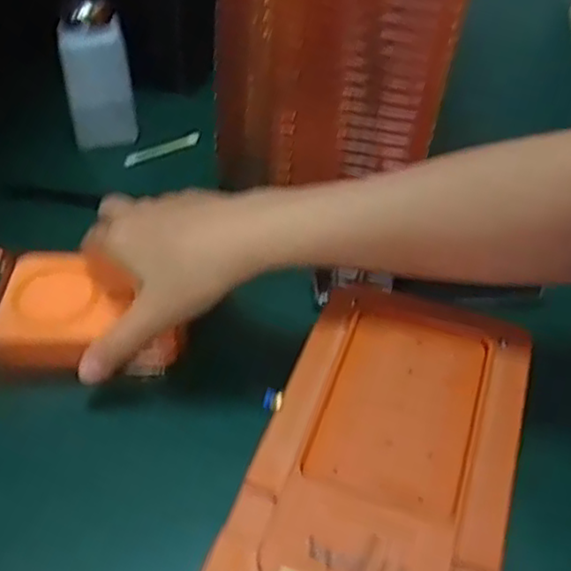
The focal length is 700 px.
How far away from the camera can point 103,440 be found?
1.835ft

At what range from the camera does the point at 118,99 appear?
1.956 ft

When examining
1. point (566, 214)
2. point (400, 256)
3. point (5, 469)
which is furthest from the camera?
point (5, 469)

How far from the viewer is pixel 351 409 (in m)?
0.355

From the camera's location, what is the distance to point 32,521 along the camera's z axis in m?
0.538

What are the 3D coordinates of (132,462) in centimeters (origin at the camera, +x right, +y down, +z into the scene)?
(-11.8, 13.5, 55.8)

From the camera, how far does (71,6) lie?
560mm

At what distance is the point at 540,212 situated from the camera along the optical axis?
0.329 metres

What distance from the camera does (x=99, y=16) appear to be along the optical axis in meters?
0.558

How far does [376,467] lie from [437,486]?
2.8cm

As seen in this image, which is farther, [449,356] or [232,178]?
[232,178]

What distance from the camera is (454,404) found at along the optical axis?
1.181 ft

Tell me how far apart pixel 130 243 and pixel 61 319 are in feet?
0.264

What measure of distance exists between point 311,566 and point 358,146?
424 millimetres

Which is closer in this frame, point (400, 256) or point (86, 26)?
point (400, 256)

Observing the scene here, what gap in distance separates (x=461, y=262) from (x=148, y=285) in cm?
16.8

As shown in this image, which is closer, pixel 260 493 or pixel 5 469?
pixel 260 493

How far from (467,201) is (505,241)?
0.027m

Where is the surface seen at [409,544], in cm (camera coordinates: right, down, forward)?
(5.2, 10.7, 30.4)

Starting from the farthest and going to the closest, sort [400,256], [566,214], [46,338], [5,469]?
[5,469] > [46,338] > [400,256] > [566,214]

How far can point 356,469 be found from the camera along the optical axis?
12.95 inches

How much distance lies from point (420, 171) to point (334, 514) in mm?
168

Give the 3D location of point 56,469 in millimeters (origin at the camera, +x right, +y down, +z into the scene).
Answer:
(-174, 139, 550)
